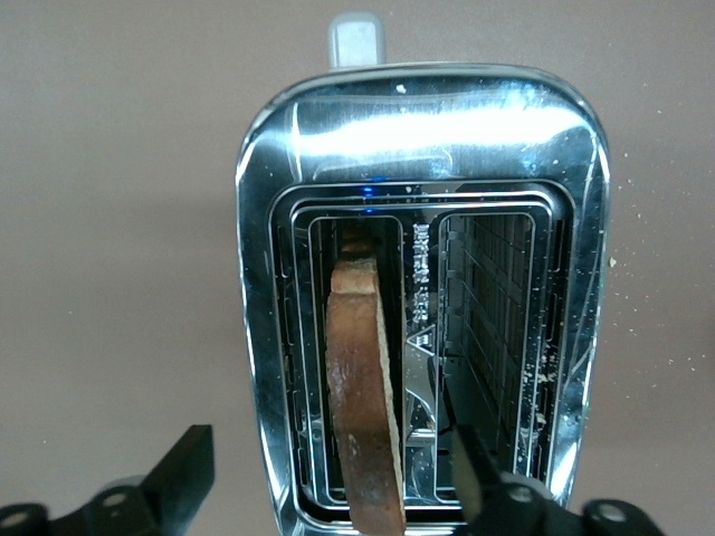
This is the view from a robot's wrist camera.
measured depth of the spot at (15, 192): 357 mm
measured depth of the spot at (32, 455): 431 mm
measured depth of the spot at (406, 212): 167 mm
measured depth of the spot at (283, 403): 193 mm
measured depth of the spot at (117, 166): 347 mm
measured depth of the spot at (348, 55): 197 mm
